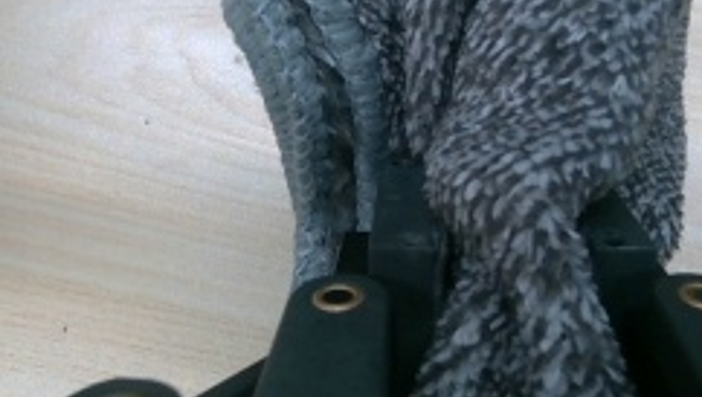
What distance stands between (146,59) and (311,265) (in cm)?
10.0

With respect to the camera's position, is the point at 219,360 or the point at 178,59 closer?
the point at 219,360

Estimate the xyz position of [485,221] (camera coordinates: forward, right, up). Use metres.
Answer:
(0.072, 0.016, -0.003)

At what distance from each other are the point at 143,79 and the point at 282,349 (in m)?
0.130

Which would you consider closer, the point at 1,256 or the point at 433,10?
the point at 433,10

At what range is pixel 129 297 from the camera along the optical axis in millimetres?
157

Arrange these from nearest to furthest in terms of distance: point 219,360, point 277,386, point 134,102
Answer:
point 277,386 → point 219,360 → point 134,102

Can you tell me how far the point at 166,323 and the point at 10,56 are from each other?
0.288 feet

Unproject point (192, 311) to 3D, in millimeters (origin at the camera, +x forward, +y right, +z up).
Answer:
(155, -36, -26)

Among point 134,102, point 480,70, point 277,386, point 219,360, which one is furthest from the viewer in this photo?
point 134,102

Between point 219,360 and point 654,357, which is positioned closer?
point 654,357

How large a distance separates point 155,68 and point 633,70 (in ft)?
0.446

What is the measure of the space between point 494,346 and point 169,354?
0.332ft

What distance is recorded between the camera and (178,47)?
0.585 feet

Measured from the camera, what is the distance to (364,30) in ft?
0.292

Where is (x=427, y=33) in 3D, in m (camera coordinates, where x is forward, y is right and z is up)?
(0.085, 0.011, 0.023)

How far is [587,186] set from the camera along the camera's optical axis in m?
0.074

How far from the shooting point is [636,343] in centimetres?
7.1

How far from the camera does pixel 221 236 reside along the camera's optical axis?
0.161 metres

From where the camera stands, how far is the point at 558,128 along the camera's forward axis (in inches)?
2.91

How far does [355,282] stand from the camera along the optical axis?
0.076 m

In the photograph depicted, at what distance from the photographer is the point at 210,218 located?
16.2 centimetres

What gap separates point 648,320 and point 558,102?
0.090 feet
